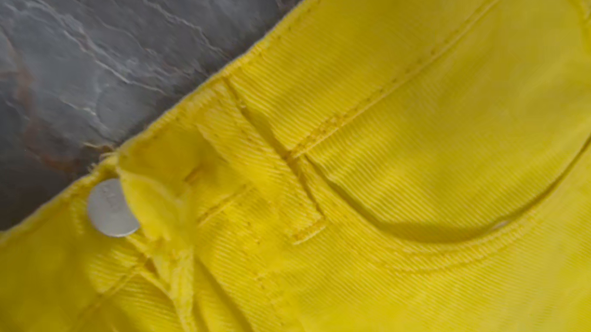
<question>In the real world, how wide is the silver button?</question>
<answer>12 millimeters</answer>
